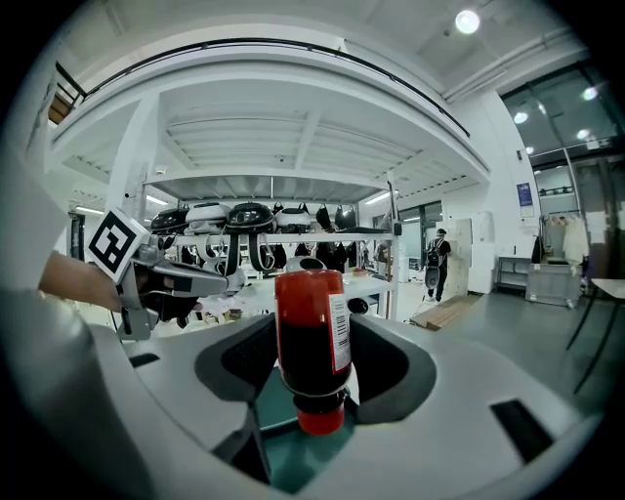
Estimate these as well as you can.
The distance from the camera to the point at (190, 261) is 125.1 cm.
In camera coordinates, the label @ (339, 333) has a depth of 8.8 cm.
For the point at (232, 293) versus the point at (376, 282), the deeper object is the point at (376, 282).
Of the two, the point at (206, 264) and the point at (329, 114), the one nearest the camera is the point at (206, 264).
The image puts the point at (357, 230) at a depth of 107.5 cm.
